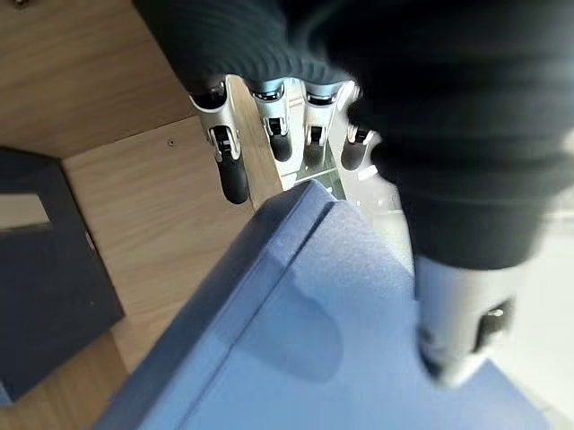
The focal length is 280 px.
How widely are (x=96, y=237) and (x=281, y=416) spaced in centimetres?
46.8

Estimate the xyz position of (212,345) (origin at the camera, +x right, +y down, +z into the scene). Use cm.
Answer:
(-2.6, 3.7, 9.0)

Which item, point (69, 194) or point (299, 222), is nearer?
point (299, 222)

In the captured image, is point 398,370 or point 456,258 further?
point 398,370

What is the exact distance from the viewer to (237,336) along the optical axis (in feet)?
0.31

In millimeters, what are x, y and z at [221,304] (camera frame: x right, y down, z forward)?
(-25, 26, 98)

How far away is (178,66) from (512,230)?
0.11m

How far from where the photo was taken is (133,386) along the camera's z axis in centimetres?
10.4

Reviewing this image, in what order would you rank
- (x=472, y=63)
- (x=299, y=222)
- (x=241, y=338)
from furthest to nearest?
(x=299, y=222) → (x=241, y=338) → (x=472, y=63)

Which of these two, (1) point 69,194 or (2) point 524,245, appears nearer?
(2) point 524,245

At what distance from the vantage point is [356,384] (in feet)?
0.37

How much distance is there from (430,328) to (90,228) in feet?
1.65

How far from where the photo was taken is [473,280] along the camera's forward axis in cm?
7.5

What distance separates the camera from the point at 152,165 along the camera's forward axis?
42.8cm

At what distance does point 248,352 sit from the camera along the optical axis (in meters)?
0.10

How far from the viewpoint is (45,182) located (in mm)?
386

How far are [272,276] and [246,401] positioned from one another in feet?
0.14

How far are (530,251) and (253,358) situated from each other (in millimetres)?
85

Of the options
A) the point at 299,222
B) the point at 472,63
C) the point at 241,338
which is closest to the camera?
the point at 472,63

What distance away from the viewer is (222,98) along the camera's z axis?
13.9cm

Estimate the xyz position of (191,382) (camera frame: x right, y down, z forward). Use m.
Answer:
(-0.031, 0.046, 0.084)

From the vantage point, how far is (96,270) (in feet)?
1.40
